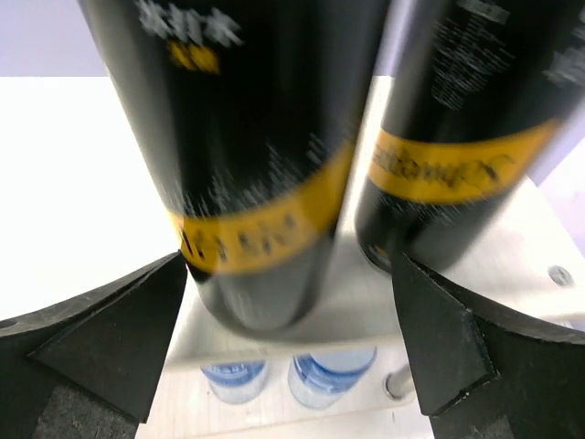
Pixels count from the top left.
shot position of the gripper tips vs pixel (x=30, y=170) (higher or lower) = lower
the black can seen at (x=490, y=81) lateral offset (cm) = right by 5.4
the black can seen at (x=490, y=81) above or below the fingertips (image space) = above
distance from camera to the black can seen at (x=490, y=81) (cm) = 9.1
